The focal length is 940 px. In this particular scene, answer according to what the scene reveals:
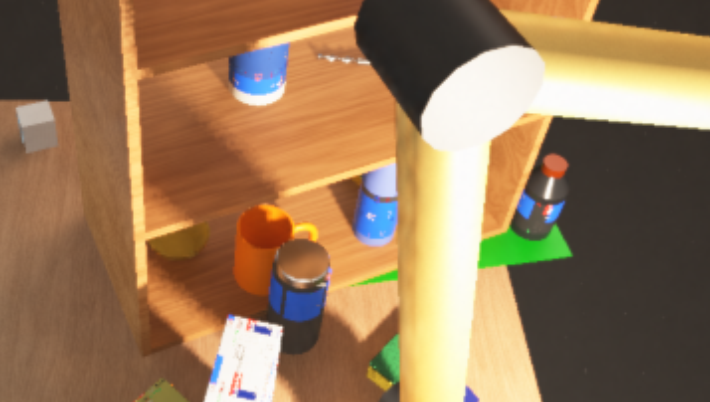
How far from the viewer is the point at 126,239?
39.11 inches

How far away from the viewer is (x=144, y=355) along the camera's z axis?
1118 millimetres

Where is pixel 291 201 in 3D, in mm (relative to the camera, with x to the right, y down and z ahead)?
(-89, 2, 1295)

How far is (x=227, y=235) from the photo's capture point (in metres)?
1.242

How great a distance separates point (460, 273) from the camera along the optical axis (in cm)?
70.0

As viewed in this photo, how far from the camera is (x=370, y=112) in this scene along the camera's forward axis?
3.632ft

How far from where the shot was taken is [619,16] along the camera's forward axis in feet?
9.070

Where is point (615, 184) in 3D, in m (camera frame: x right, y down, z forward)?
(0.609, -0.042, 2.327)

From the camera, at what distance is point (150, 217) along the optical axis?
0.962m

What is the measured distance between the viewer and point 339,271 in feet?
4.036

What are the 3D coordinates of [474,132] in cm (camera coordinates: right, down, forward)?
(6.7, -3.9, 54.9)

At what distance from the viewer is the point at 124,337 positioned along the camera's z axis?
1.137 metres
